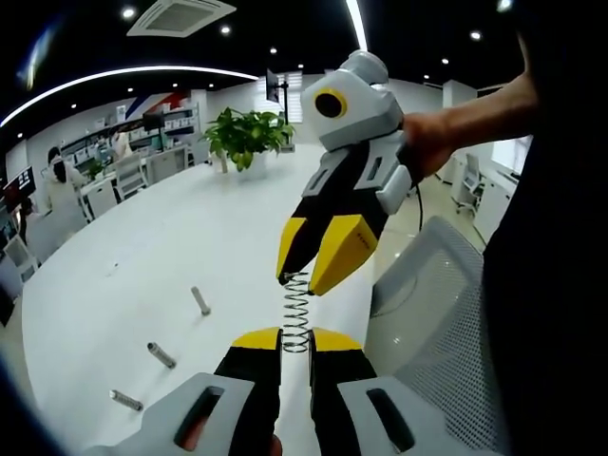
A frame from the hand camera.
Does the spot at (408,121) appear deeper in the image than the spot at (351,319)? no
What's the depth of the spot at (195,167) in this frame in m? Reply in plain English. The camera depth at the spot at (195,167) is 1.199 metres.
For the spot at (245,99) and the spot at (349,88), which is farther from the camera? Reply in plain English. From the camera's viewpoint, the farther of the spot at (245,99) and the spot at (349,88) is the spot at (245,99).
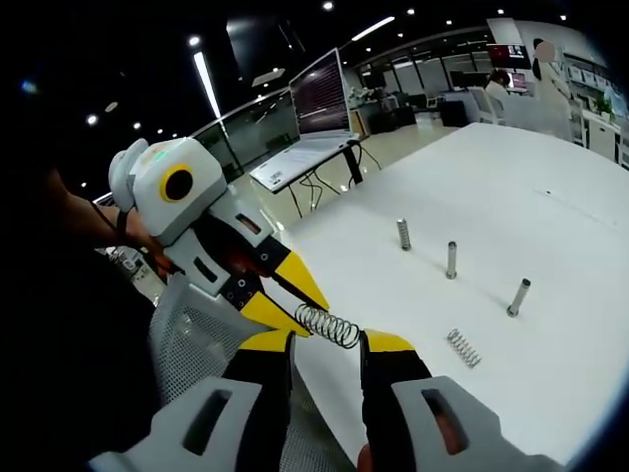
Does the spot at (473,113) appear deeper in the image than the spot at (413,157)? yes
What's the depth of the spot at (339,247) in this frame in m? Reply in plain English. The camera depth at the spot at (339,247) is 0.407 metres.
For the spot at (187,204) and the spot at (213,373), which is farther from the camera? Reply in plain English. From the camera's viewpoint, the farther of the spot at (187,204) and the spot at (213,373) is the spot at (213,373).
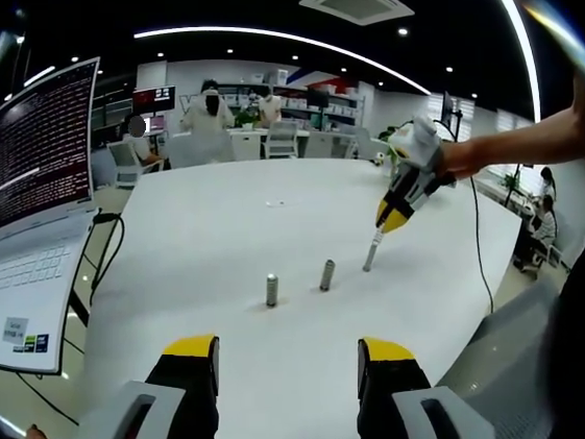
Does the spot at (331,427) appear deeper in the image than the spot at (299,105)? no
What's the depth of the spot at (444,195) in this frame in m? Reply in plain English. The camera depth at the spot at (444,195) is 1.023 metres.
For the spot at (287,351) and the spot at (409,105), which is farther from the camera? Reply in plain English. From the camera's viewpoint, the farther of the spot at (287,351) and the spot at (409,105) is the spot at (409,105).
